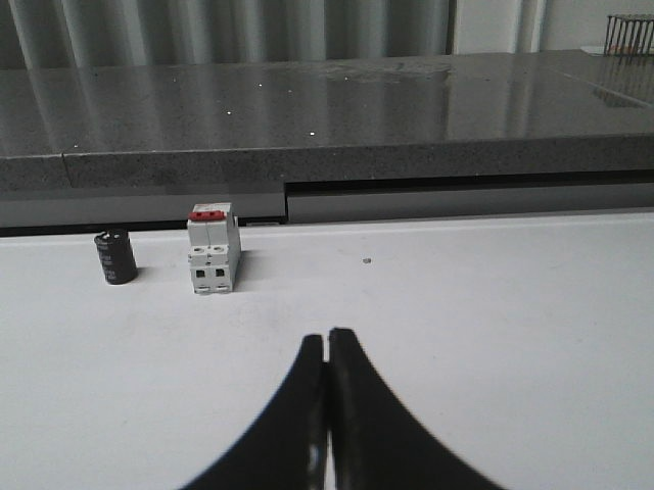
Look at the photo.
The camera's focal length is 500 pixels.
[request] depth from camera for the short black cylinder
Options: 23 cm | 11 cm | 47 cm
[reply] 47 cm
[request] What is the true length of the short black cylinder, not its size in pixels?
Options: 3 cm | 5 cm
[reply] 5 cm
